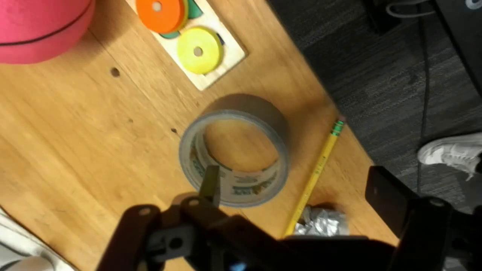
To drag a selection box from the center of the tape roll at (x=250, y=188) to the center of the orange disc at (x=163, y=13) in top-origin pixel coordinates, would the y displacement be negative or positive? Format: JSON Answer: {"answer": "negative"}
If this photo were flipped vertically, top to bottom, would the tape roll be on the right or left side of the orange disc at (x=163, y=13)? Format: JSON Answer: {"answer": "right"}
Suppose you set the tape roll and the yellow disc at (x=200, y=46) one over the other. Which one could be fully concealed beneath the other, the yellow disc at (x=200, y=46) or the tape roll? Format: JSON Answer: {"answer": "the yellow disc"}
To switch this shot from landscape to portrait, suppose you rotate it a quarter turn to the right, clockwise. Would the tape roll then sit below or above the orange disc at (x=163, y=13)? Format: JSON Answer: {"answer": "below"}
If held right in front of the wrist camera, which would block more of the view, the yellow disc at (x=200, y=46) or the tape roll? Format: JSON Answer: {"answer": "the tape roll"}
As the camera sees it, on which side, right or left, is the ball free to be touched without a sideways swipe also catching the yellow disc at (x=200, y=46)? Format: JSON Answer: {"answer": "left"}
